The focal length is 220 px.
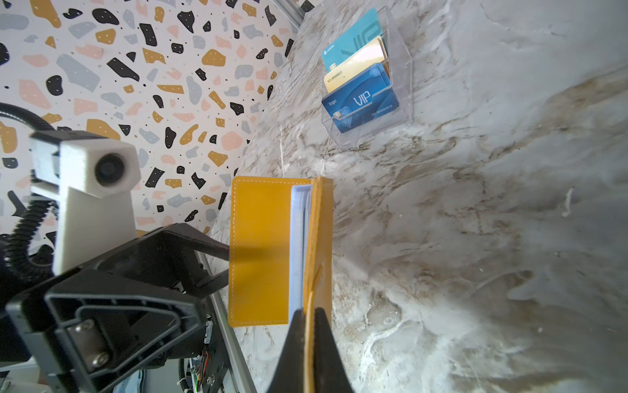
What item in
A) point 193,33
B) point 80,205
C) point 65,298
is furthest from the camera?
point 193,33

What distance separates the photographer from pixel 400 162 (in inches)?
9.52

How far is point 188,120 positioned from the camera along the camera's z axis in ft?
1.978

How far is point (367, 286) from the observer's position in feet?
0.723

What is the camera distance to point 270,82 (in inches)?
27.34

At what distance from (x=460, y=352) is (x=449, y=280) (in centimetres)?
4.4

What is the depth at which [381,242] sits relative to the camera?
0.741 ft

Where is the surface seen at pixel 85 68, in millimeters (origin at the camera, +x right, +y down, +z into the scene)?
(-493, -258, 483)

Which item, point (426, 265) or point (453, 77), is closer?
point (426, 265)

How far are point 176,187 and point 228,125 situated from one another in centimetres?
22.4

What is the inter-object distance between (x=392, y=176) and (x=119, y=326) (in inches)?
9.93

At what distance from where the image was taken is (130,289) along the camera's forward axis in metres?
0.121

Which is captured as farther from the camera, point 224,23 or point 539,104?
point 224,23

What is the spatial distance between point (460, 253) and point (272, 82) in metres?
0.685

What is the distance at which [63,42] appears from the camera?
0.460 metres

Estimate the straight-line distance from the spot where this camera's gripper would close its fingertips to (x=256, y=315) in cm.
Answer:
8.6

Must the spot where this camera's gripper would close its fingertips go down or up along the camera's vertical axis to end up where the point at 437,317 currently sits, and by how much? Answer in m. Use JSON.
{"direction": "down", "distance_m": 0.039}

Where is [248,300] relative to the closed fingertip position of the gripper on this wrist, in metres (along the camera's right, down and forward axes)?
(-0.044, 0.023, 0.069)

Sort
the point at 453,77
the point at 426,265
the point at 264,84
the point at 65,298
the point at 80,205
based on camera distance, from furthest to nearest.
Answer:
the point at 264,84, the point at 453,77, the point at 426,265, the point at 80,205, the point at 65,298

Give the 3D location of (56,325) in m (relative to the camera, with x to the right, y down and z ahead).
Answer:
(-0.136, 0.066, 0.118)

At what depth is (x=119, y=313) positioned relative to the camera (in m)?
0.132

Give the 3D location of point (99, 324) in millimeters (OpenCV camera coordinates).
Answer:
(-118, 69, 124)

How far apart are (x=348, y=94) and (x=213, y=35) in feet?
1.709

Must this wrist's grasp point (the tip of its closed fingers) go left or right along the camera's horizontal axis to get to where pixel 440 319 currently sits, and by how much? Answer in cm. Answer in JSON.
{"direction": "right", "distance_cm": 10.1}

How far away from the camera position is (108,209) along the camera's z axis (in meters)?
0.154

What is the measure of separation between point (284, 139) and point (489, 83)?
352 mm
